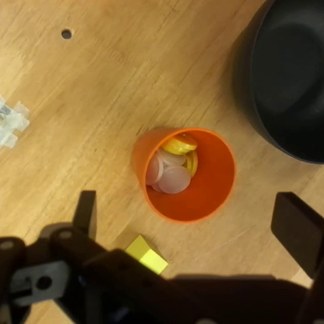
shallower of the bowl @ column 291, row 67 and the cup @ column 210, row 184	The cup
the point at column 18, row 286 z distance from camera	3.9 inches
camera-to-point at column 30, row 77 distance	11.2 inches
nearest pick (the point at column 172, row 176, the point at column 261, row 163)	The point at column 172, row 176
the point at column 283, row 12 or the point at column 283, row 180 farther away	The point at column 283, row 180
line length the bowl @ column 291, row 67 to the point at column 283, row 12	2.1 inches
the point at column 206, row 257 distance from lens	15.2 inches
